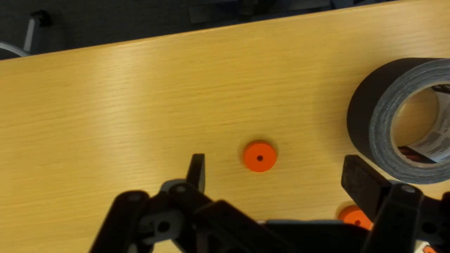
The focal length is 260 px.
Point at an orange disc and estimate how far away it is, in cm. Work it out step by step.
Pixel: (260, 153)
Edges: (243, 156), (276, 156)
Size in the image = 276 - 243 = 33 px
Physical size ≈ 3.8 cm
Depth = focal length * physical size / size in the image = 260 * 3.8 / 33 = 29.9 cm
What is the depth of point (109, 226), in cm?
9.0
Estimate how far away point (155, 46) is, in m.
0.270
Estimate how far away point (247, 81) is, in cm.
27.8
